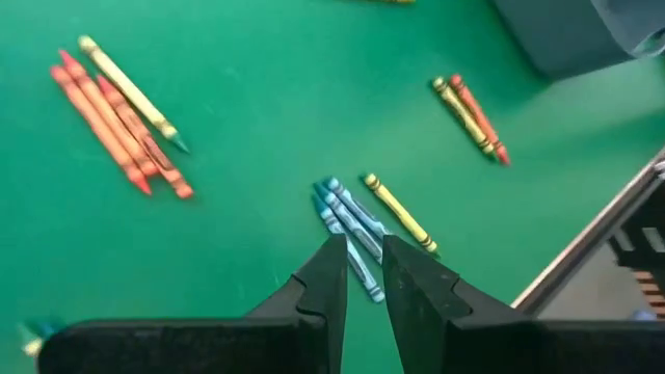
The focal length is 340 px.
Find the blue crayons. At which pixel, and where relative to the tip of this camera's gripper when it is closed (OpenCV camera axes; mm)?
(357, 229), offset (6, 9, 135)

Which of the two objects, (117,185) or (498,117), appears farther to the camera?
(498,117)

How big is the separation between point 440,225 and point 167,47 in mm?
240

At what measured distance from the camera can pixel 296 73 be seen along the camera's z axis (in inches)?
9.89

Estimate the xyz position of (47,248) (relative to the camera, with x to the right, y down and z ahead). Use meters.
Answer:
(-0.168, 0.034, 0.193)

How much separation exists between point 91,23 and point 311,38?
0.475ft

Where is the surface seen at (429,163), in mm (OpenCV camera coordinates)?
(77, -22, 277)

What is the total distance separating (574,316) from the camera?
11.84 inches

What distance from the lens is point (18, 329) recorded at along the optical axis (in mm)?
185

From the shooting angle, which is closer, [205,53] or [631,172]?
[205,53]

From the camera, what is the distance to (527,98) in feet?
1.041

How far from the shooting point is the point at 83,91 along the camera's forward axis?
20.4 cm

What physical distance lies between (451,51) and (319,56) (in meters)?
0.123

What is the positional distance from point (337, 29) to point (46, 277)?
25.5 cm

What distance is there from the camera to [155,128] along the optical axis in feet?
0.715

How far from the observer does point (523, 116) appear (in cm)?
31.3

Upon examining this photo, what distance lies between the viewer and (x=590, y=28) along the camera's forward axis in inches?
10.17

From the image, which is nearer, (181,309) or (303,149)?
(181,309)
